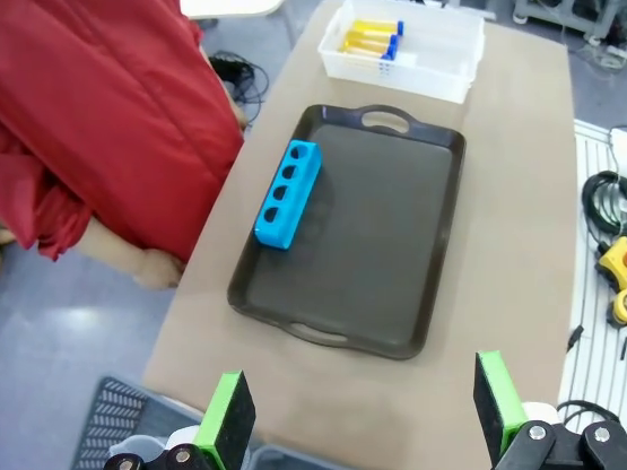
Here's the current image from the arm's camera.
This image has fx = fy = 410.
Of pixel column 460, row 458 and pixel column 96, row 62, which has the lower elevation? Pixel column 460, row 458.
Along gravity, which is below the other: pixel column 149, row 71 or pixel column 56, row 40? Pixel column 149, row 71.
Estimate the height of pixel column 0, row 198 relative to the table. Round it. About 9 inches.
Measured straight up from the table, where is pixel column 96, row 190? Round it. About 5 inches.
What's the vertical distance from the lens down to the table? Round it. About 22 inches.
